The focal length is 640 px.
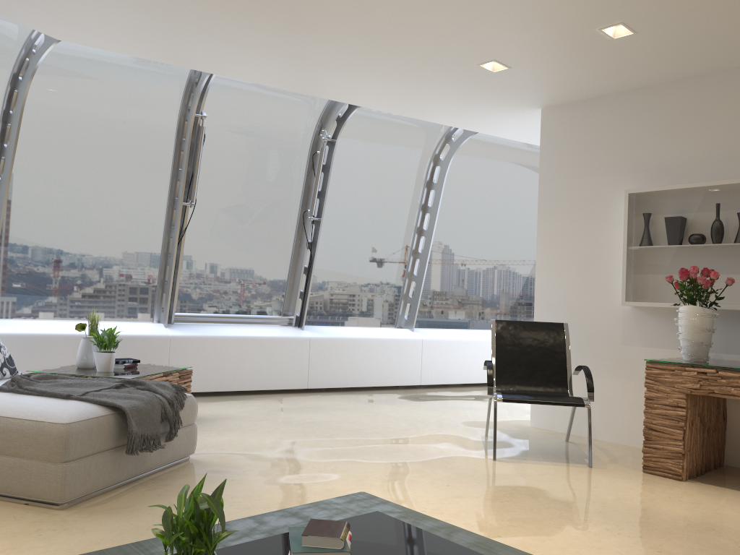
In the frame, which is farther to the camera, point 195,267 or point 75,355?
point 195,267

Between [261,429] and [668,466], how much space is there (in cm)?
295

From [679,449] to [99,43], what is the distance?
498cm

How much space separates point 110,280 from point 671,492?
5338mm

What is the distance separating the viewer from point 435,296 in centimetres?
856

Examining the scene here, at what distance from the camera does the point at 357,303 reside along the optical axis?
801 centimetres

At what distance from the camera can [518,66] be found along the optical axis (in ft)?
16.0

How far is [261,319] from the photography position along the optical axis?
23.8 ft

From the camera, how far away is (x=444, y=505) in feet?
11.1

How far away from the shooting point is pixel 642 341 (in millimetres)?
5095

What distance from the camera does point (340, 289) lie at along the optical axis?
7830 millimetres

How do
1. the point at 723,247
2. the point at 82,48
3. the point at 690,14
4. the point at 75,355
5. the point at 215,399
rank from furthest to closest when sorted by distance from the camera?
the point at 215,399
the point at 75,355
the point at 82,48
the point at 723,247
the point at 690,14

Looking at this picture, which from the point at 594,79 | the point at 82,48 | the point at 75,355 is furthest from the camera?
the point at 75,355

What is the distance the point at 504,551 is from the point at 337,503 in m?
0.93

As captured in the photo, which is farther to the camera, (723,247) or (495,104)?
(495,104)

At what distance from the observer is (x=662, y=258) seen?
4.85 metres

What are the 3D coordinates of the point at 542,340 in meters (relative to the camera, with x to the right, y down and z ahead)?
(1.40, 0.51, 5.20)

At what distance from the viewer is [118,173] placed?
628 cm

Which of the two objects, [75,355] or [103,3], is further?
[75,355]

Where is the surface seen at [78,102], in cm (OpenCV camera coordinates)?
(-270, -162, 593)

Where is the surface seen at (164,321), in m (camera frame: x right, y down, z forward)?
(-2.12, 0.46, 6.62)

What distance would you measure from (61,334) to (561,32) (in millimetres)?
4946

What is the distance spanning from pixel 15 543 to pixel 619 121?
505cm
